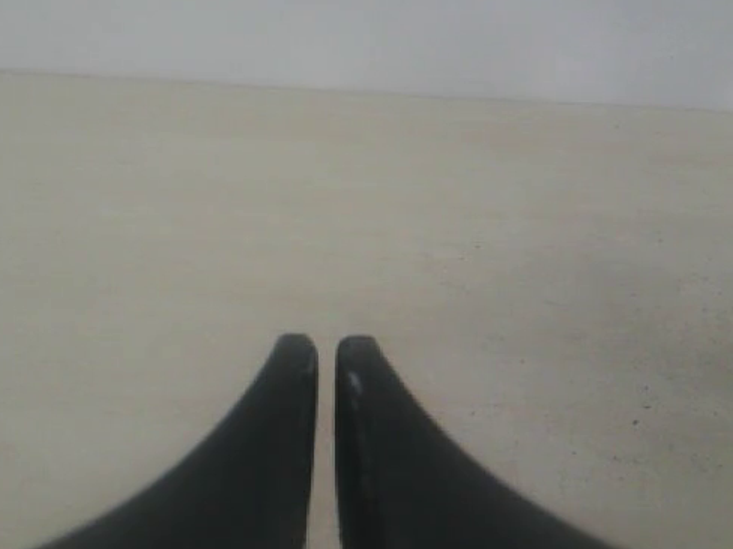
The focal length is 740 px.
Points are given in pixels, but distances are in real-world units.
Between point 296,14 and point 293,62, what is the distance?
0.143 feet

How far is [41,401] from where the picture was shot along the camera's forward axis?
35.0 centimetres

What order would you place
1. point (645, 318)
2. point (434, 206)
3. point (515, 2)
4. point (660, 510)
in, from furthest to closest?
point (515, 2)
point (434, 206)
point (645, 318)
point (660, 510)

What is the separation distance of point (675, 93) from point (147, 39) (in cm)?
46.7

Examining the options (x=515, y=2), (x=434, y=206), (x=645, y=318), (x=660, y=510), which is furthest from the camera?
(x=515, y=2)

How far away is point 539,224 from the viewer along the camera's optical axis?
0.498 m

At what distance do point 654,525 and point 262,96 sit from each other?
1.539 ft

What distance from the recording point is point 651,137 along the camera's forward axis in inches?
24.25

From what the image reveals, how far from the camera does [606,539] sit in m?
0.311

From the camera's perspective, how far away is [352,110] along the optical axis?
2.073 feet

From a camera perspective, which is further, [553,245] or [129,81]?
[129,81]

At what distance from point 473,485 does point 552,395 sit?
0.305 meters

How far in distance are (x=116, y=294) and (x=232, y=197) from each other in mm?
121

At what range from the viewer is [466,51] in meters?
0.635

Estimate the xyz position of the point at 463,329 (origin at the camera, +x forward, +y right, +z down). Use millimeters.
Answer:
(409, 53, 30)

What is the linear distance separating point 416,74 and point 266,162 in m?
0.183

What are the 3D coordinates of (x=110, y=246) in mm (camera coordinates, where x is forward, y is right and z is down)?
(452, -158, -17)

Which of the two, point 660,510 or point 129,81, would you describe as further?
point 129,81

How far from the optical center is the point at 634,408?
369mm

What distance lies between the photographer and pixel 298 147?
570mm

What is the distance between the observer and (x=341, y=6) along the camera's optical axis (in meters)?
0.611

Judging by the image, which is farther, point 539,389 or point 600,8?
point 600,8

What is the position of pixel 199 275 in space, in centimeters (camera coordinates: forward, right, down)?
(43.3, -9.9, 0.0)
